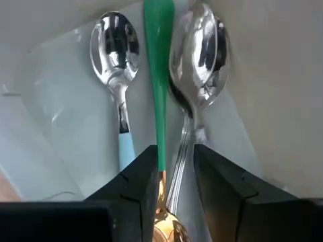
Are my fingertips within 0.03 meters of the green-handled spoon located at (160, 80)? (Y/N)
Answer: N
